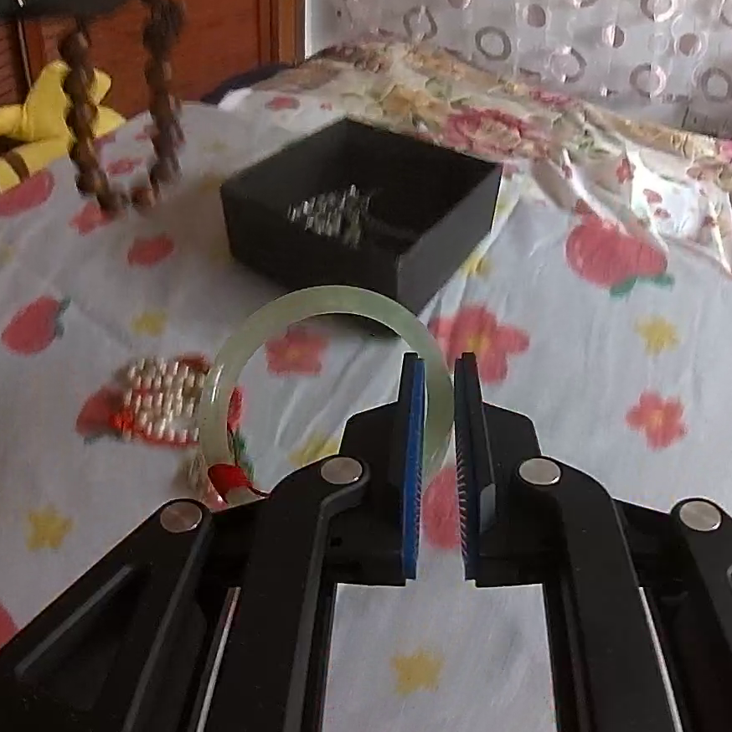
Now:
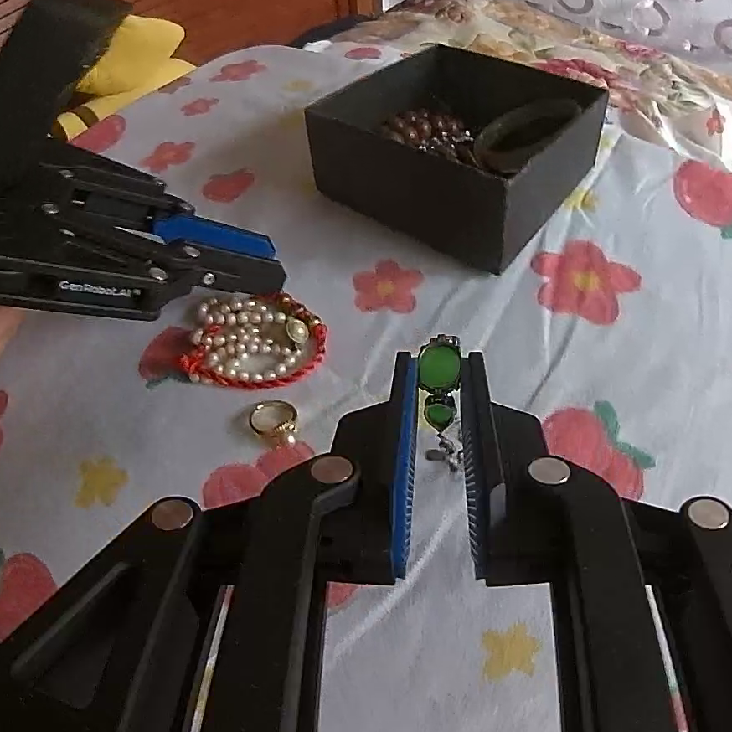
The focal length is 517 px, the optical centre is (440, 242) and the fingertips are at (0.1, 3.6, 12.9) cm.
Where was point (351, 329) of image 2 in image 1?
[264, 391]
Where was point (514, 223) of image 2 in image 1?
[408, 293]
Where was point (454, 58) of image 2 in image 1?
[361, 132]
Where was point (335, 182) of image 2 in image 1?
[248, 250]
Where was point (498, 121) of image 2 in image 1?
[399, 190]
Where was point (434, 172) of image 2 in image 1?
[334, 247]
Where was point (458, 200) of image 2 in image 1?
[358, 272]
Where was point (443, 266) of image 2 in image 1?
[346, 332]
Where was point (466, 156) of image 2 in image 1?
[366, 230]
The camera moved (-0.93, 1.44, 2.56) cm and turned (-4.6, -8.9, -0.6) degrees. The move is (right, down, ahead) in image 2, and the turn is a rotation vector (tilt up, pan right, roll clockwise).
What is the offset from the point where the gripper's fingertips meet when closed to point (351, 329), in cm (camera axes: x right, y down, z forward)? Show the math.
In image 1: (264, 391)
Lens distortion: too large to triangulate
Depth ≈ 23.0 cm
Right of the camera = (x - centre x) * depth / focal length = (351 - 440) * 23.0 / 517 = -4.0 cm
Down from the camera = (y - centre y) * depth / focal length = (329 - 242) * 23.0 / 517 = 3.9 cm
From the fingertips = (right, down, depth) - fingertips = (-4.0, 3.9, 23.0) - (0.1, 3.6, 12.9) = (-4.1, 0.3, 10.1) cm
Is that point where the fingertips would close? no
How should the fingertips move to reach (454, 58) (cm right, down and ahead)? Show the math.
In image 1: (361, 132)
Lens distortion: too large to triangulate
Depth ≈ 33.7 cm
Right of the camera ≈ 1.0 cm
Down from the camera ≈ -12.6 cm
From the fingertips = (right, down, depth) - fingertips = (1.0, -12.6, 33.7) - (0.1, 3.6, 12.9) = (0.9, -16.2, 20.8) cm
Is that point where the fingertips would close? no
